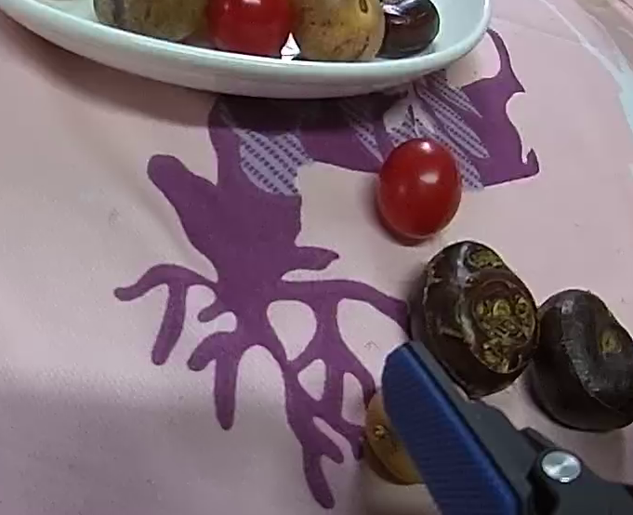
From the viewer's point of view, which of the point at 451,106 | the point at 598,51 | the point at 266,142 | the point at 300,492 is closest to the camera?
the point at 300,492

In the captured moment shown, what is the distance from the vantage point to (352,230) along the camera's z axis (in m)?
0.179

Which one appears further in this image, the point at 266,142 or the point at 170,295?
the point at 266,142

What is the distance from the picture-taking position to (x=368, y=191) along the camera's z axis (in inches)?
7.53

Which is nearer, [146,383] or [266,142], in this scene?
[146,383]

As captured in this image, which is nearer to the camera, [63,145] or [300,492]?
[300,492]

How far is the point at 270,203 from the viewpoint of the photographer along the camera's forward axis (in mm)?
175

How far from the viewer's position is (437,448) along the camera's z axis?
10.2 cm

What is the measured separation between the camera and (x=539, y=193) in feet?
0.728

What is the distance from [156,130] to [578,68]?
24.9 cm

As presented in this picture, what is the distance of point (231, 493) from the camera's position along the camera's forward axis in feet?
0.420

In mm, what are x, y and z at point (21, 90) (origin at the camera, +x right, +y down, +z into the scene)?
(-97, -56, 167)

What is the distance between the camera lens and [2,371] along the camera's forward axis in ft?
0.401

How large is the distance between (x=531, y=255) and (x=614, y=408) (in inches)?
2.71

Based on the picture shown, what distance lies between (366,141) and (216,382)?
0.350 feet

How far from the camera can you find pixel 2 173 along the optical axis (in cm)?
14.9

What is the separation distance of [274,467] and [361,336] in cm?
4.5

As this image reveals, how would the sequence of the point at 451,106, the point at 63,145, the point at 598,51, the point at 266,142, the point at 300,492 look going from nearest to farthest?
the point at 300,492 → the point at 63,145 → the point at 266,142 → the point at 451,106 → the point at 598,51

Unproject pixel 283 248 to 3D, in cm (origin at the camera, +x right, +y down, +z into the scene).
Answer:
(-1.0, -0.3, 16.8)

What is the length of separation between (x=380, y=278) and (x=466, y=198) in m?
0.055

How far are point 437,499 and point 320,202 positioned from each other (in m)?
0.105

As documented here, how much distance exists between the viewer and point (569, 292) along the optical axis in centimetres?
17.1

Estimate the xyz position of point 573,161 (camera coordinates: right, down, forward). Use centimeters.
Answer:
(12.1, -3.9, 24.3)
